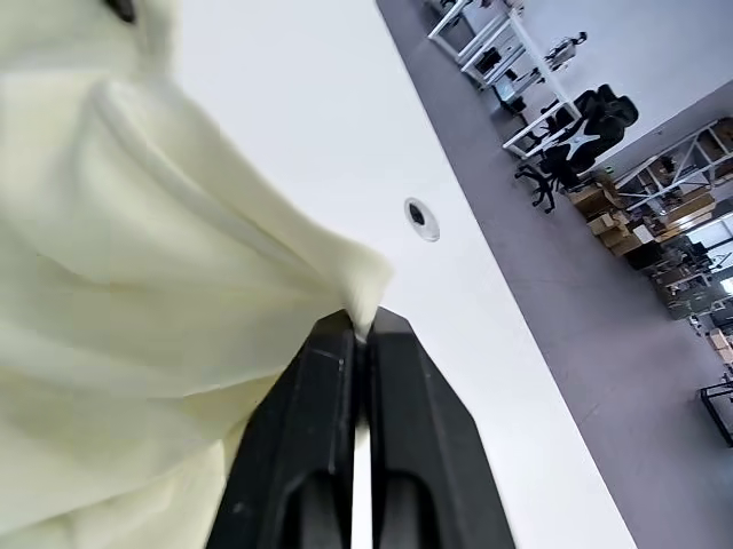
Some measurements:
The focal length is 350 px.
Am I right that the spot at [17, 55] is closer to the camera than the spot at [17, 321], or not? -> No
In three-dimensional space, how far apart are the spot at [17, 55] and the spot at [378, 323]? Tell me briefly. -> My estimate is 21.8cm.
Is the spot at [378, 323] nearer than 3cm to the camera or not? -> No
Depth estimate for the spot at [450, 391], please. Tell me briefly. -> 6.6cm, roughly.
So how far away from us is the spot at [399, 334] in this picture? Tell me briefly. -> Around 7.5cm.
